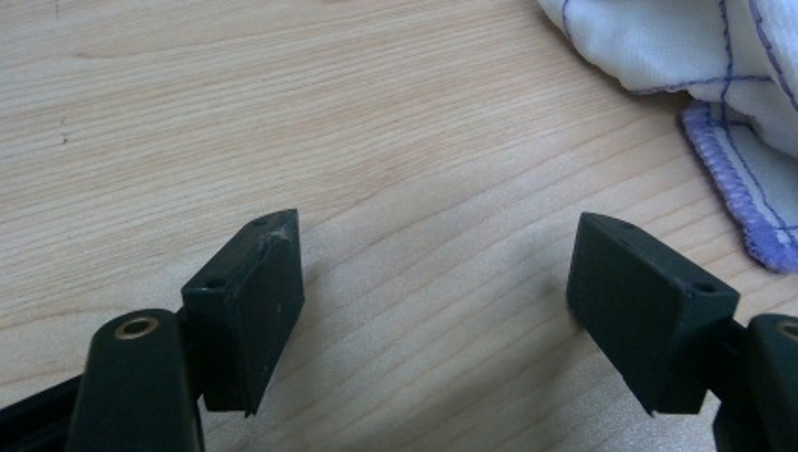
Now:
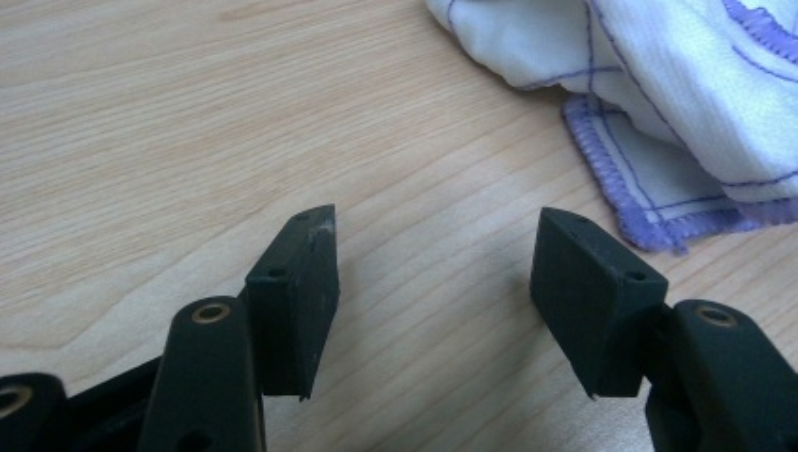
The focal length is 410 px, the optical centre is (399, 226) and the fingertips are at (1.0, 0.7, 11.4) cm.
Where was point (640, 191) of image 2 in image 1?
[768, 208]
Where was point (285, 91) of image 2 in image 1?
[391, 78]
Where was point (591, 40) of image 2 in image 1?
[731, 46]
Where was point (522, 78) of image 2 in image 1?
[644, 81]
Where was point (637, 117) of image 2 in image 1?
[774, 131]
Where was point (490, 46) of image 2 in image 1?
[609, 46]
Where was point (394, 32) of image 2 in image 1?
[499, 26]
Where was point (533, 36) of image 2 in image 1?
[660, 38]
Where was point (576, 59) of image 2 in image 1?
[712, 65]
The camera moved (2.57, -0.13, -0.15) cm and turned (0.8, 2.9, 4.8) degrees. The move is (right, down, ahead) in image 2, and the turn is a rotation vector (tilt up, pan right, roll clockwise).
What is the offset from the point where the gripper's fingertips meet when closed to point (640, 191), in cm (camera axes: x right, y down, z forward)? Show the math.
Same point in image 1: (768, 208)
Lens distortion: small
With the camera's turn undone = (768, 208) rotated by (-0.8, -2.9, -4.8) degrees = (729, 186)
Disparity in x = 729 − 640 = 89 px
Pixels from centre = 729 − 399 = 330 px
Depth = (focal length × move right − pixels from centre × move ahead) / disparity = (410 × 2.57 − 330 × (-0.15)) / 89 = (1053.7 − (-49.5)) / 89 = 1103.2 / 89 = 12.4 cm
Right of the camera = (x − centre x) × depth / focal length = (640 − 399) × 12.4 / 410 = 7.3 cm
Down from the camera = (y − centre y) × depth / focal length = (191 − 226) × 12.4 / 410 = -1.1 cm
Offset = (right, down, depth) − fingertips = (7.3, -1.1, 12.4) − (1.0, 0.7, 11.4) = (6.3, -1.8, 1.0) cm
Between the fingers? no
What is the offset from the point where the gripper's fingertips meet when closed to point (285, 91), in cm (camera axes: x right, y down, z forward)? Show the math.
Same point in image 1: (391, 78)
Lens distortion: small
With the camera's turn undone = (391, 78) rotated by (-0.8, -2.9, -4.8) degrees = (358, 86)
Disparity in x = 358 − 285 = 73 px
Pixels from centre = 358 − 399 = -41 px
Depth = (focal length × move right − pixels from centre × move ahead) / disparity = (410 × 2.57 − (-41) × (-0.15)) / 73 = (1053.7 − 6.15) / 73 = 1047.55 / 73 = 14.3 cm
Right of the camera = (x − centre x) × depth / focal length = (285 − 399) × 14.3 / 410 = -4.0 cm
Down from the camera = (y − centre y) × depth / focal length = (91 − 226) × 14.3 / 410 = -4.7 cm
Offset = (right, down, depth) − fingertips = (-4.0, -4.7, 14.3) − (1.0, 0.7, 11.4) = (-5.0, -5.4, 2.9) cm
Between the fingers? no
